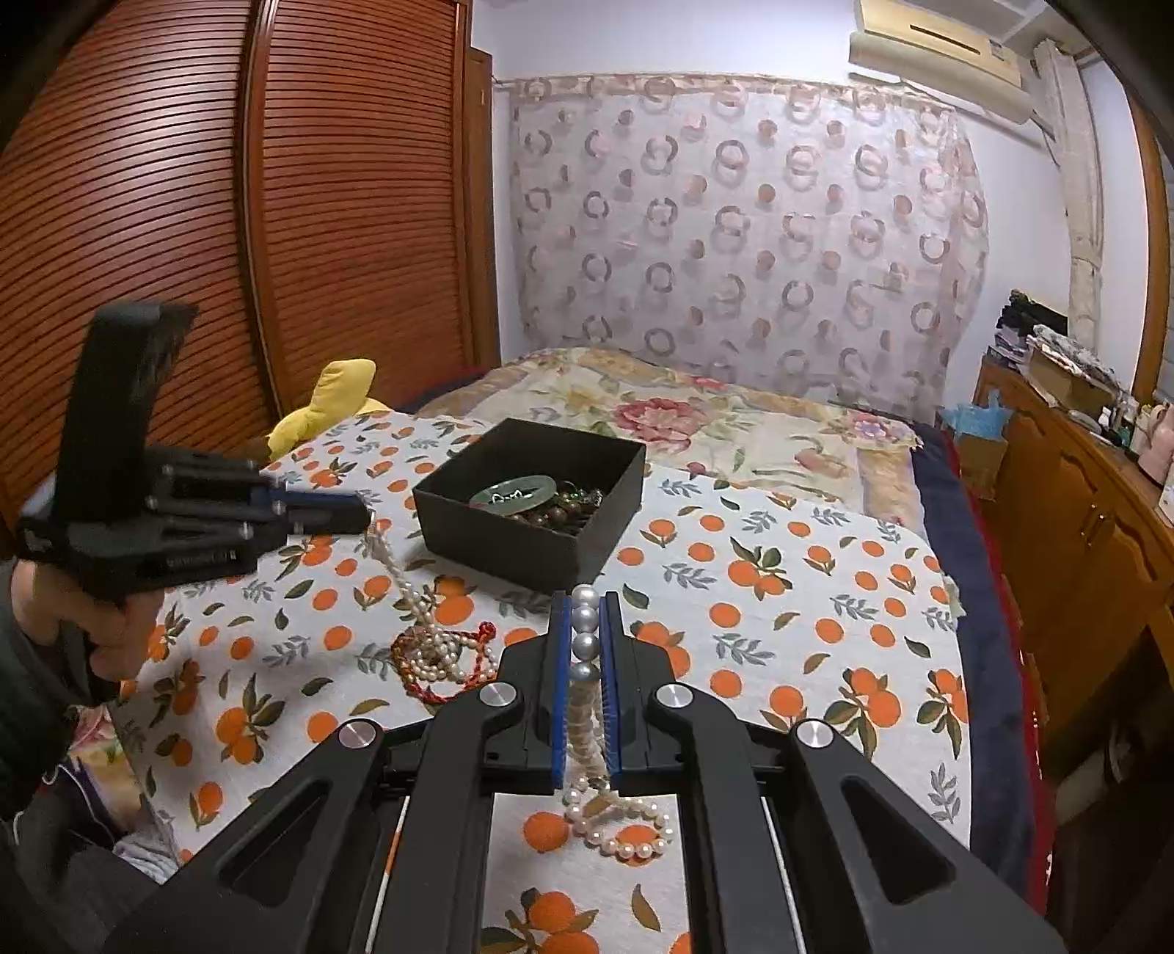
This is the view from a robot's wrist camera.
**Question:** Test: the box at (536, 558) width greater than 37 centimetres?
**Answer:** No.

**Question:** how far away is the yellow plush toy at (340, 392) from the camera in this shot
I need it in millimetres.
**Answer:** It's about 658 millimetres away.

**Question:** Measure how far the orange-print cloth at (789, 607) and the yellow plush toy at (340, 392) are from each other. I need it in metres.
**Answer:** Close to 0.708 metres.

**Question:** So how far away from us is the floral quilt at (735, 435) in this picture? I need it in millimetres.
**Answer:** Close to 1117 millimetres.

